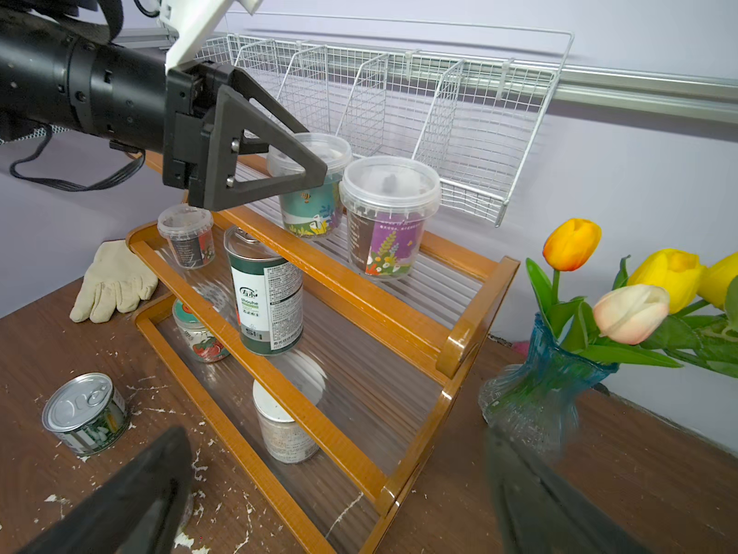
**Ignoring left-right and up-down, how far ahead of the fingers along the tool axis is the short tin can at (84, 412) (cm)?**
20.7 centimetres

**How far off are the gripper fingertips from the white-lidded jar at (391, 191) (cm)?**
14.7 centimetres

**Which way is the short tin can at (84, 412), left or right of the gripper jaws?**
left

